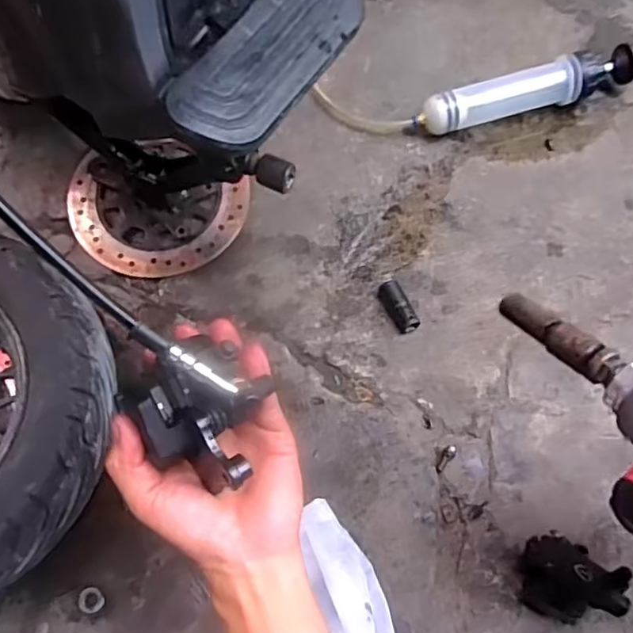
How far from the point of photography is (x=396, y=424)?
65.9cm

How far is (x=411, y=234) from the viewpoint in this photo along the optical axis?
2.491ft

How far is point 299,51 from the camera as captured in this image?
468 millimetres

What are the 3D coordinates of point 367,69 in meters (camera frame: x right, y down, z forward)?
(0.065, -0.311, 0.851)

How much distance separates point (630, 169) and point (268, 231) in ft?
1.477

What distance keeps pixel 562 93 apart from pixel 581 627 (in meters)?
0.622

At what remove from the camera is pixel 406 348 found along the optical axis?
27.17 inches

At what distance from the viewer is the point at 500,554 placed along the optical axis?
23.26 inches

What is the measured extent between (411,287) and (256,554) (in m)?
0.437

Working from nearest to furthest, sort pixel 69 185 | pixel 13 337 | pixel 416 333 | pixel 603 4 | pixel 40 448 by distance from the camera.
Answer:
pixel 40 448, pixel 13 337, pixel 416 333, pixel 69 185, pixel 603 4

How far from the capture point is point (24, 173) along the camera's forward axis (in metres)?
0.784

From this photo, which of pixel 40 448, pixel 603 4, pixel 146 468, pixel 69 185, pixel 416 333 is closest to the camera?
pixel 146 468

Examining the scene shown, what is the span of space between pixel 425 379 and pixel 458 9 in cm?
52.5

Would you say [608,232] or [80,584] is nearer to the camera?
[80,584]

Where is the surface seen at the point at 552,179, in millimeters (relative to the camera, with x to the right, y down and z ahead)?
(290, -161, 787)

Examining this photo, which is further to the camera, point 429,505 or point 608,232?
point 608,232

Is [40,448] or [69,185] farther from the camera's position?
[69,185]

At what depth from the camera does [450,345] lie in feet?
2.277

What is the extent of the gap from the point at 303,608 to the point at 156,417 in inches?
5.72

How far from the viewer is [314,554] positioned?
55.4 centimetres

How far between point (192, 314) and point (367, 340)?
20.3cm

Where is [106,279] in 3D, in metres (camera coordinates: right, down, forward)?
(-0.243, -0.037, 0.723)

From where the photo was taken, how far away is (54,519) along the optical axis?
0.540m
